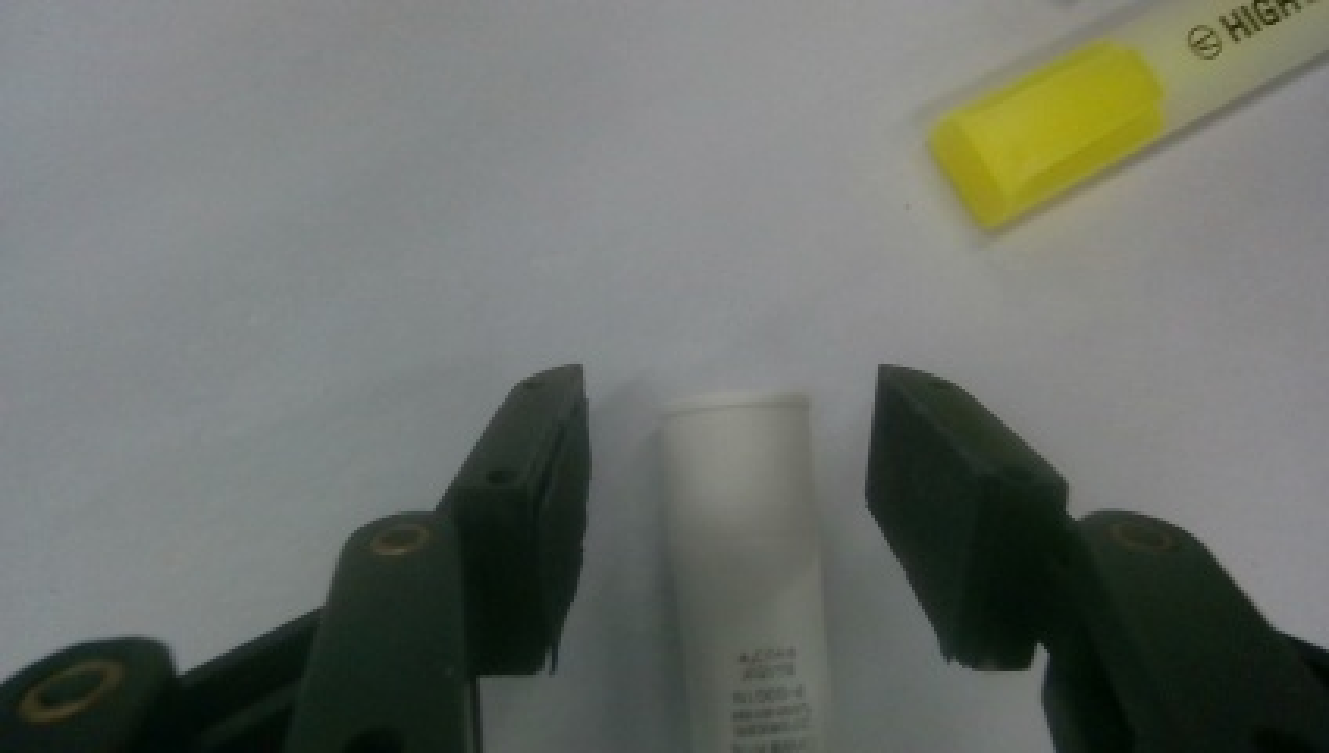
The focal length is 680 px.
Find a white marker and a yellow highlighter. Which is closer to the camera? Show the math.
White marker: at (741, 550), depth: about 9.8 cm
Yellow highlighter: at (1082, 120), depth: about 13.2 cm
Comparison: 9.8 < 13.2
Answer: white marker
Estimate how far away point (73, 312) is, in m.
0.116
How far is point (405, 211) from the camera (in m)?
0.126
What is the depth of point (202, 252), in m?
0.120
